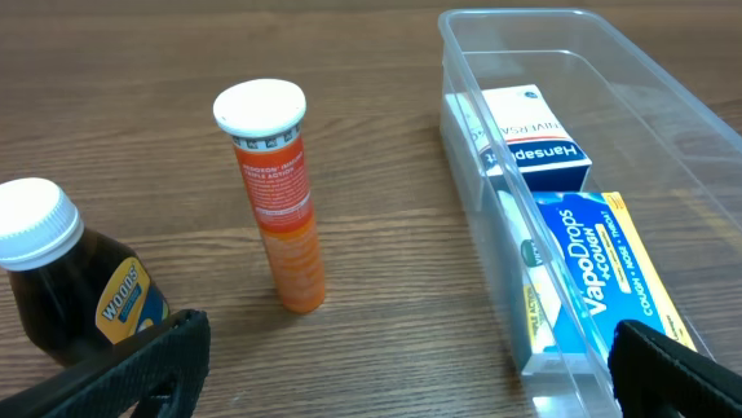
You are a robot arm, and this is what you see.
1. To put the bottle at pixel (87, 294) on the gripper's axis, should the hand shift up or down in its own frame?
down
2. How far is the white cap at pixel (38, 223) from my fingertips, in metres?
0.139 metres
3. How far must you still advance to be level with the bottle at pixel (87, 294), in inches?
2.4 inches
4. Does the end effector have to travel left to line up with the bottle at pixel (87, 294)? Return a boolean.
true
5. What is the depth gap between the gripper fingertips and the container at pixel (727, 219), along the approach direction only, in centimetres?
13.2 centimetres
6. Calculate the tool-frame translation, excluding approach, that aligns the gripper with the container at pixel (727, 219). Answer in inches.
7.1 inches to the right; 1.9 inches down
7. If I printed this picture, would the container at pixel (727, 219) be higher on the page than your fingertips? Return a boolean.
true
